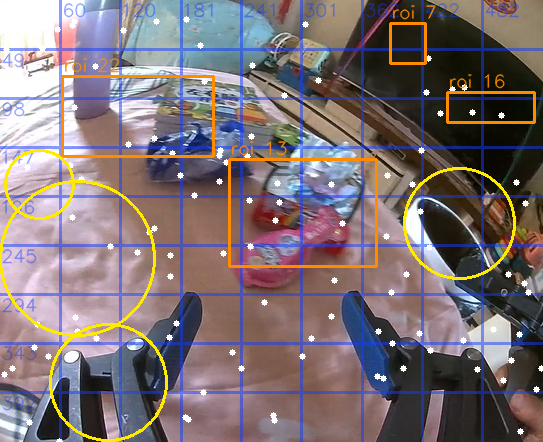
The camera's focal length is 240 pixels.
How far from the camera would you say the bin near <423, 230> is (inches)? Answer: 11.0 in
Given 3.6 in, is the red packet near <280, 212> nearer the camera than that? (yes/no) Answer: no
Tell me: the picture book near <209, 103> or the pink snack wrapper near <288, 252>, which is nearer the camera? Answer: the pink snack wrapper
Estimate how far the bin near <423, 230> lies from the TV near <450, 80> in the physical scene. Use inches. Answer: 44.1 in
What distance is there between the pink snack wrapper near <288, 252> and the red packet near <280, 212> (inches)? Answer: 1.7 in
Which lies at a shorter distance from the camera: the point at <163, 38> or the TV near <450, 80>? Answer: the TV near <450, 80>
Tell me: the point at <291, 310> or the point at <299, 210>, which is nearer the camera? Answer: the point at <291, 310>
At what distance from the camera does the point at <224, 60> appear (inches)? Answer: 50.2 in
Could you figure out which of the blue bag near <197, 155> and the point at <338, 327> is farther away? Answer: the blue bag near <197, 155>
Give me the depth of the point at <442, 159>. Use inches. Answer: 37.0 in
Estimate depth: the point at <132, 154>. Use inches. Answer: 9.7 in
